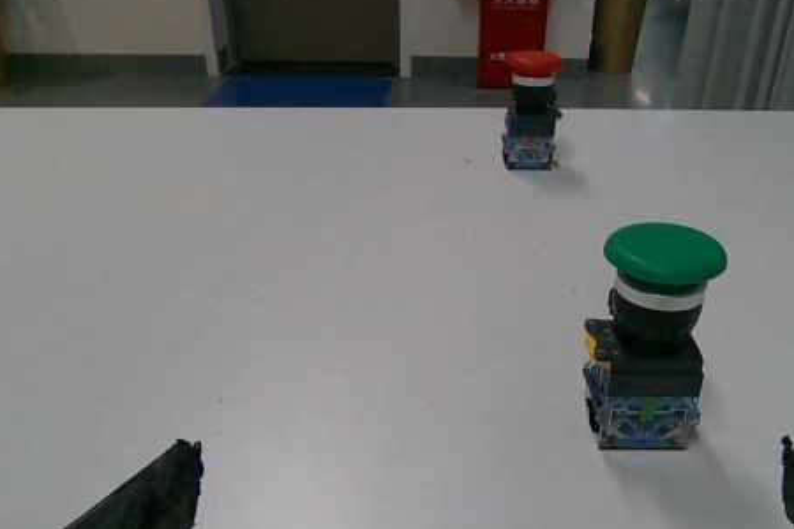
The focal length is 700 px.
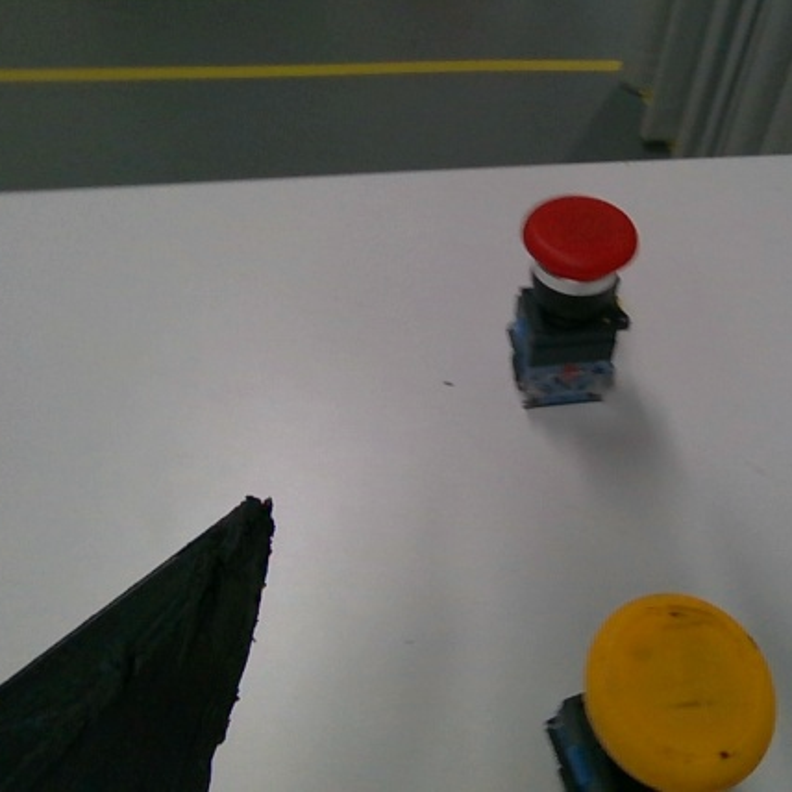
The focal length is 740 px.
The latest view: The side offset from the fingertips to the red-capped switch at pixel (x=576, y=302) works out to 0.015 metres right.
